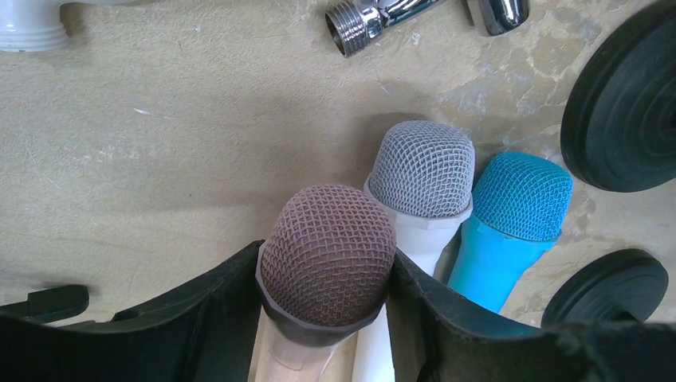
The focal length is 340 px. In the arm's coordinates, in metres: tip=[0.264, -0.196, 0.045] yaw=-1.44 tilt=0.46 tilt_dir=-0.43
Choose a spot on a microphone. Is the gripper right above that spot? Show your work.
Microphone: pixel (327, 252)
Going straight down, the gripper lands at: (324, 250)
Error right in the image: about -0.005 m
Error up in the image: about 0.021 m
Image right, in the arm's axes = (cos(yaw), sin(yaw)) = (cos(-1.44), sin(-1.44)) = (0.130, -0.991)
Image up, in the arm's axes = (-sin(yaw), cos(yaw)) = (0.991, 0.130)
Move = error right * image right + error up * image up = -0.005 * (0.130, -0.991) + 0.021 * (0.991, 0.130) = (0.020, 0.008) m
Target = tip + move = (0.264, -0.196) + (0.020, 0.008) = (0.284, -0.188) m
Length of the move = sqrt(0.020^2 + 0.008^2) = 0.022 m
Lined up (within 0.02 m)? 0.022 >= 0.02, so no
